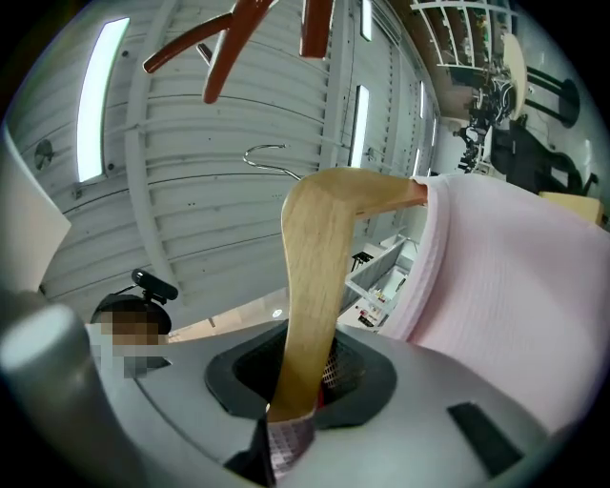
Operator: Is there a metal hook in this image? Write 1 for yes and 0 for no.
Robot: 1
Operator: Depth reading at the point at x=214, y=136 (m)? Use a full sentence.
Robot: The image puts the point at x=214, y=136 at a depth of 0.96m.
